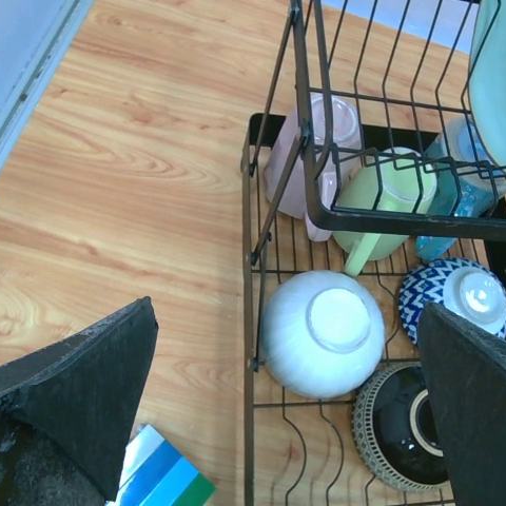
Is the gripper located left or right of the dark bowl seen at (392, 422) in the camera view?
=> Left.
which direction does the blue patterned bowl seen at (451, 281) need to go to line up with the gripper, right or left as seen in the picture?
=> Left.
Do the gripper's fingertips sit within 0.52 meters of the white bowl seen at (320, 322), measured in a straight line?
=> Yep.
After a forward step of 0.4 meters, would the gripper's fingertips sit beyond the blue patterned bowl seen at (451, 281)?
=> Yep.
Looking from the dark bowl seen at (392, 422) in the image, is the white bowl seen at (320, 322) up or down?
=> Up.
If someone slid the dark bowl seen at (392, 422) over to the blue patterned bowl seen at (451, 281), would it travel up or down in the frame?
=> Up.
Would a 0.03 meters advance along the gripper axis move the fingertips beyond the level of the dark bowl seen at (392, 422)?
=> Nope.
